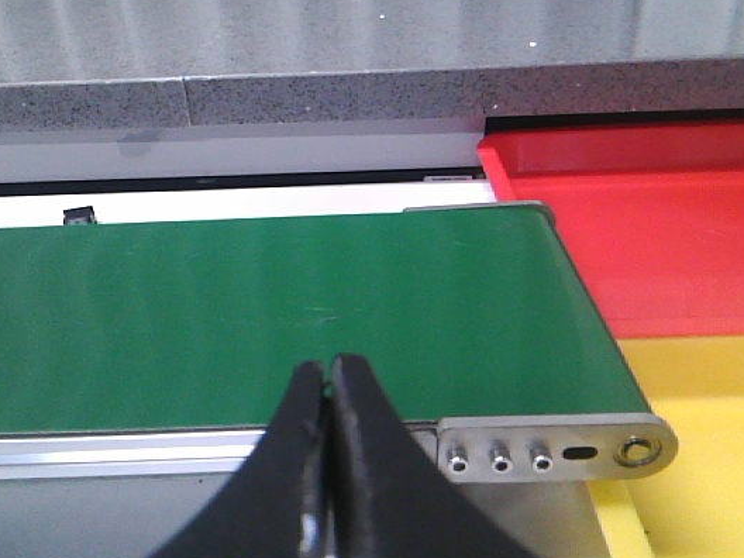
Would a sideways shift to the camera's right take the gripper toward or away from the green conveyor belt at (144, 324)?
away from

Assuming grippers parked at each side edge of the image and the closer one picks things up, will the right gripper pick up the yellow tray at (705, 517)?
yes

To push the red tray at (667, 207) off the nearer of the photo's left and right edges, which side of it do I poke, left or right?
left

Which way, left or right, should the yellow tray at (705, 517) be pushed, as seen from the camera, to bring it to the middle of the picture?
left

